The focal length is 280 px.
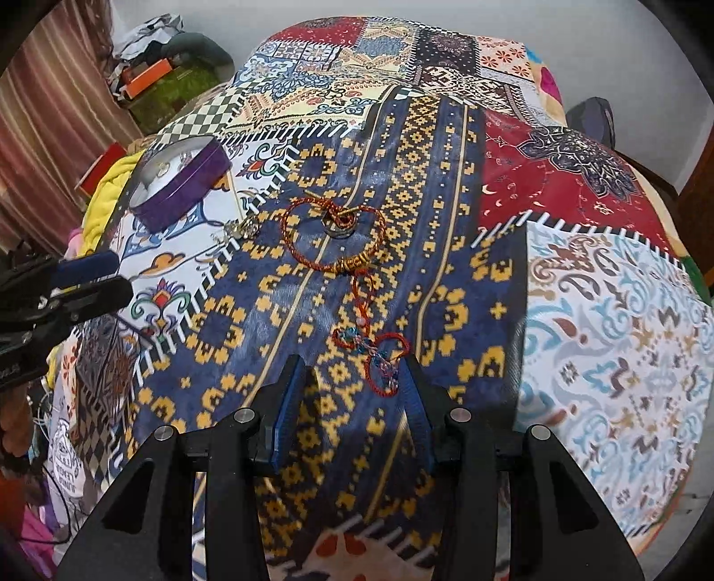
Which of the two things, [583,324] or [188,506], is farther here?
[583,324]

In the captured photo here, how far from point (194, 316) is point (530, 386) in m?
0.177

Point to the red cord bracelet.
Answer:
[373,358]

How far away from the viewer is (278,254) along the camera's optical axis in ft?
0.543

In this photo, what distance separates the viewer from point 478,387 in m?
0.087

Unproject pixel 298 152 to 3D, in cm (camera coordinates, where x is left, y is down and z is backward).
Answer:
(4.1, -12.0, -20.7)

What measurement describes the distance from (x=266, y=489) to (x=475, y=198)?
20.2 cm

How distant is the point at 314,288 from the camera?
0.152m

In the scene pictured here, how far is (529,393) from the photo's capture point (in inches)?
2.97

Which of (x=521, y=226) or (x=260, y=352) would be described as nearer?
(x=521, y=226)

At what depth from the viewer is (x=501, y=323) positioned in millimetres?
93

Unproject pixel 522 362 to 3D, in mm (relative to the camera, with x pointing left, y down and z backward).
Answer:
(-62, 24, -81)

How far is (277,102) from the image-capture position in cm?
23.2

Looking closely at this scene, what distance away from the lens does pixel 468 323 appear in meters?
0.104

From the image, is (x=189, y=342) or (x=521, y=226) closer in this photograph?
(x=521, y=226)

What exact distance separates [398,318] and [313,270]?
56mm

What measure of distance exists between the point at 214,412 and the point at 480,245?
0.161m

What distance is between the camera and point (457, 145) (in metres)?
0.175
